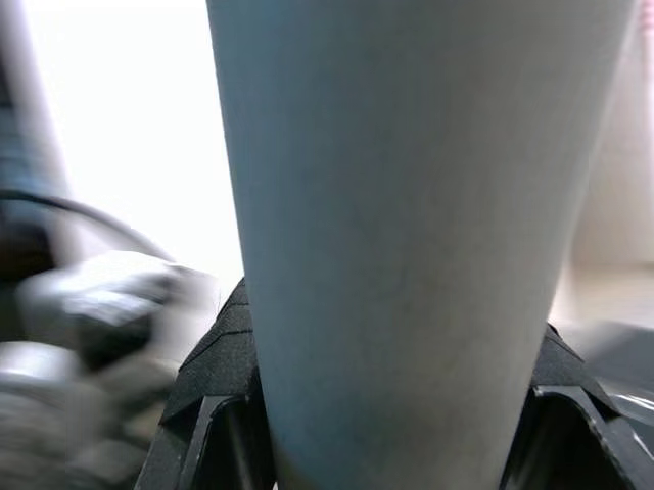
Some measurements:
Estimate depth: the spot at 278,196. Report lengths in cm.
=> about 5.3 centimetres
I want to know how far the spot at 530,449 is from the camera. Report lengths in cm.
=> about 6.3 centimetres
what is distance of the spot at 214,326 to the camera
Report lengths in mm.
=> about 74 millimetres
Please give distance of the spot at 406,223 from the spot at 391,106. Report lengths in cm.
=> about 1.3 centimetres
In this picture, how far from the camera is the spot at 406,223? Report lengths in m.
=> about 0.049 metres
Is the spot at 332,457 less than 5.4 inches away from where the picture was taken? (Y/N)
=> Y
